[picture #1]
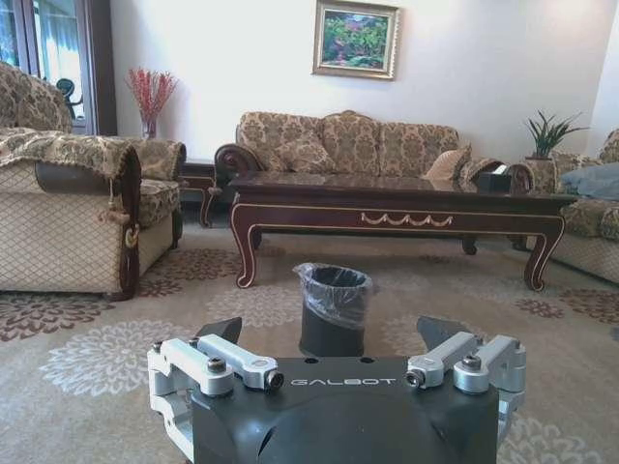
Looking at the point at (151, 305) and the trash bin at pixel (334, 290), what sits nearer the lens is the trash bin at pixel (334, 290).
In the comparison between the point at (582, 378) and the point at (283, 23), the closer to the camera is the point at (582, 378).
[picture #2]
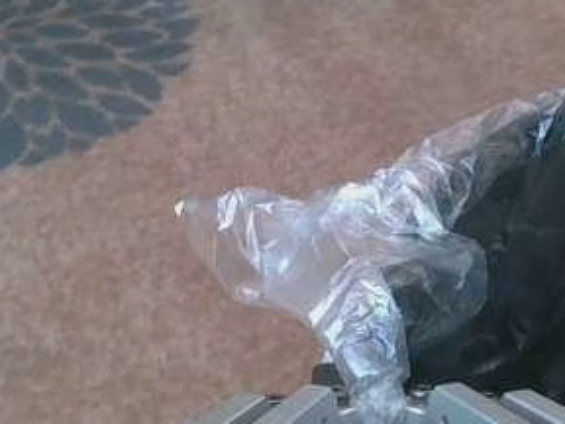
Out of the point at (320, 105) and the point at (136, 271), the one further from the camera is the point at (320, 105).
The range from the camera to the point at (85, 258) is 58 cm.
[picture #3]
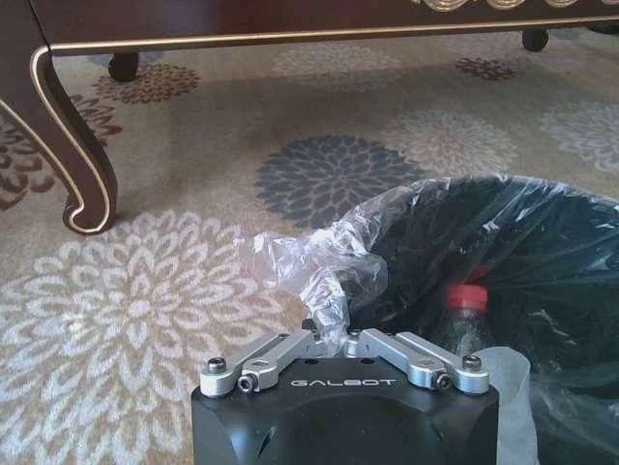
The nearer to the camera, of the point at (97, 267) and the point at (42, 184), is the point at (97, 267).
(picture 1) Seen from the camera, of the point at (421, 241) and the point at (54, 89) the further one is the point at (421, 241).
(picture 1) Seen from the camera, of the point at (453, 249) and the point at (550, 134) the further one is the point at (550, 134).
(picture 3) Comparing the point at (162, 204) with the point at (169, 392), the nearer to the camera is the point at (169, 392).
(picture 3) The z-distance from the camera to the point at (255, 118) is 102 cm.
